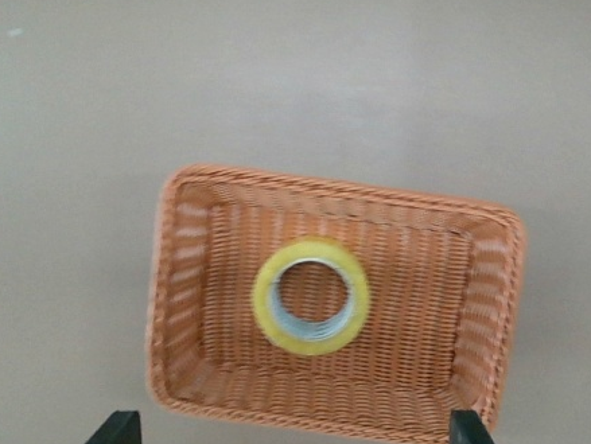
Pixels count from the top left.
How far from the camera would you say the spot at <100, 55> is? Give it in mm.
Around 558 mm.
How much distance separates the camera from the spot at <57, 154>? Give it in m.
Looks like 0.573 m.
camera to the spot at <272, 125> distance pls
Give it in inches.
Roughly 21.6 in.
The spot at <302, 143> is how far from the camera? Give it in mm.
About 548 mm.
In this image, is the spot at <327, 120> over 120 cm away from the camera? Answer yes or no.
No
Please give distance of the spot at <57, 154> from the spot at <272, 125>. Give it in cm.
About 23.3 cm, straight-line.
